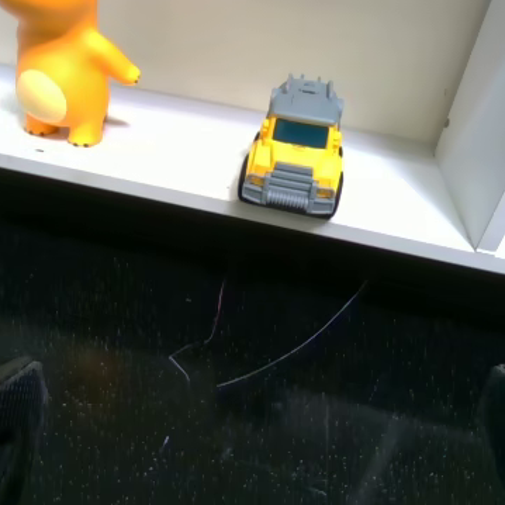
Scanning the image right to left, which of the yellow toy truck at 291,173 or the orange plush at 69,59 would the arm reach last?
the orange plush
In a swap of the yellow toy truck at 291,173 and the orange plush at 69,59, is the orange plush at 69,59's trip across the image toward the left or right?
right
